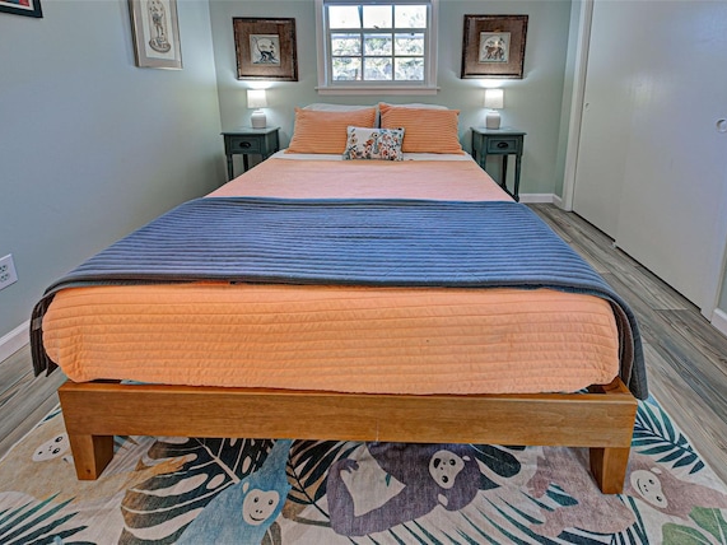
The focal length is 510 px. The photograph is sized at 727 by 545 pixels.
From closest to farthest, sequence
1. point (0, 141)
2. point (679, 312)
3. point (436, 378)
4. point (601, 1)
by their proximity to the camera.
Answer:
point (436, 378), point (0, 141), point (679, 312), point (601, 1)

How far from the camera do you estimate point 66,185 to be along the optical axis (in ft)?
8.25

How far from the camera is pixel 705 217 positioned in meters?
2.45

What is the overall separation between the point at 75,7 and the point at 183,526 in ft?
8.33

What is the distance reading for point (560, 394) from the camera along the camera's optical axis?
54.1 inches

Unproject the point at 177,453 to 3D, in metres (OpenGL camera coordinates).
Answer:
(-0.59, -0.58, -1.62)

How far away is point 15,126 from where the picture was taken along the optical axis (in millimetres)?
2185

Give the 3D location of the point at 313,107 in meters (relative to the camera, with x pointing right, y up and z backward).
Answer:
(-0.40, 1.32, -4.08)

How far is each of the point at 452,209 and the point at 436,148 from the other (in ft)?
5.48

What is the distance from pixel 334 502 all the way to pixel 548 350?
0.72 metres

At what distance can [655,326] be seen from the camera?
2.37m

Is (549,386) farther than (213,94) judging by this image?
No

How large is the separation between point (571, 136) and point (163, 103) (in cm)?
316

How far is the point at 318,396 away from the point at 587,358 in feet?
2.35

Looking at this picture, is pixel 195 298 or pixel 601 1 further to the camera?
pixel 601 1

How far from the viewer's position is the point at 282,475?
5.01 feet

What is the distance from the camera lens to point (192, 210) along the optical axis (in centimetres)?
213

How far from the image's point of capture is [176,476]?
1.52m

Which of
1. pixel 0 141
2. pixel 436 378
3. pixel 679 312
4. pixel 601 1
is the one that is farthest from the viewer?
pixel 601 1

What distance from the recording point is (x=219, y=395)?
1.38 meters

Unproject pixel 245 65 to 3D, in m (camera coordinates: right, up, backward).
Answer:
(-1.00, 1.74, -4.28)

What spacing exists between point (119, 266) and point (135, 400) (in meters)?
0.38

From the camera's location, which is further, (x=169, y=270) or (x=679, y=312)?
(x=679, y=312)
